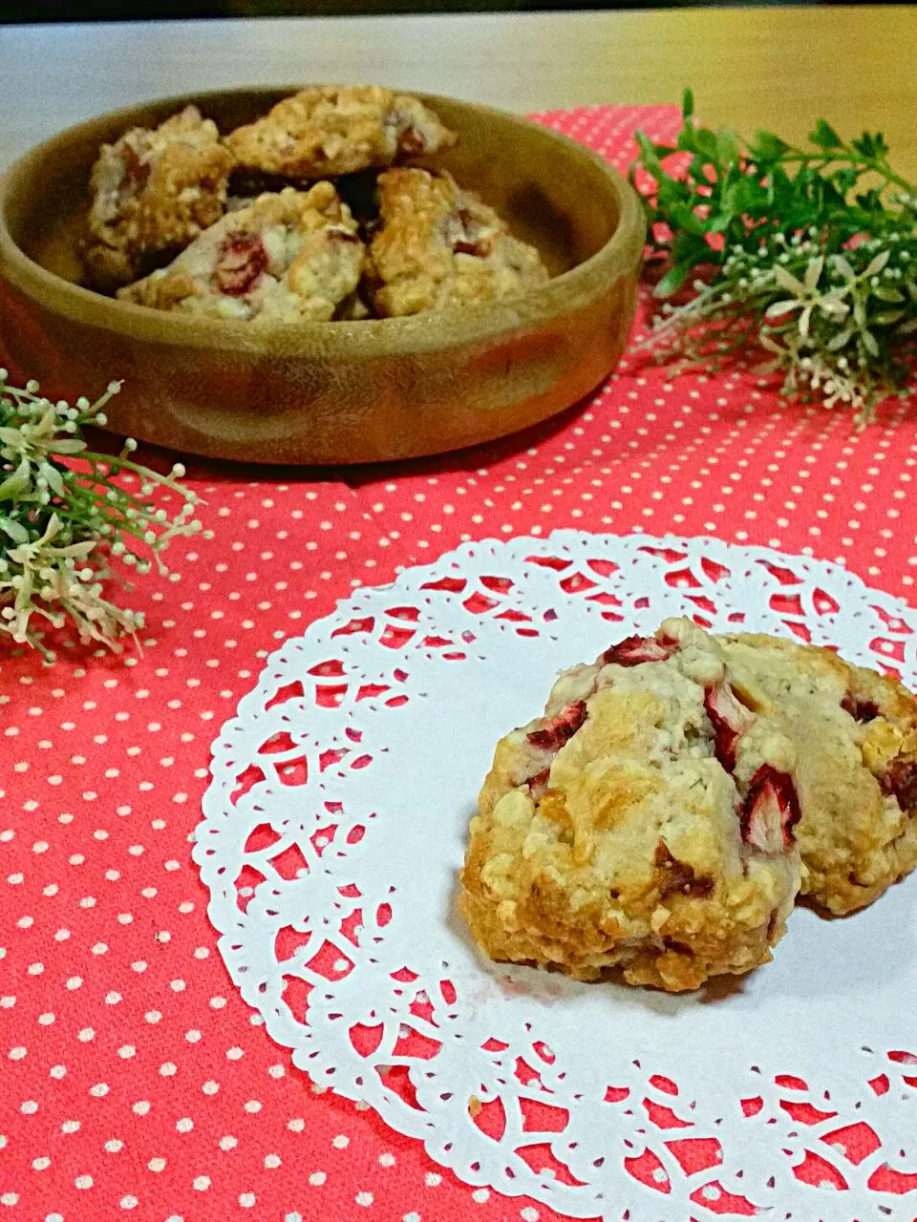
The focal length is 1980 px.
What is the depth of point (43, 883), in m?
0.381
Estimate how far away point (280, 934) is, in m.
0.366
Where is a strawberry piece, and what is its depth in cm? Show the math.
Location: (771, 811)
Opposite edges: (768, 852), (771, 765)
Size in the image = sqrt((771 - 768)^2 + (852 - 765)^2) = 87 px
Real size ≈ 1.5 cm
Distance from the camera = focal length * real size / size in the image = 1980 * 1.5 / 87 = 34.1 cm
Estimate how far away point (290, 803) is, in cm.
39.0
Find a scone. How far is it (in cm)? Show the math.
Location: (640, 821)
Opposite edges: (551, 964), (728, 667)
Size in the image = sqrt((728 - 551)^2 + (964 - 667)^2) = 346 px
Real size ≈ 6.1 cm
Distance from the camera = focal length * real size / size in the image = 1980 * 6.1 / 346 = 34.9 cm
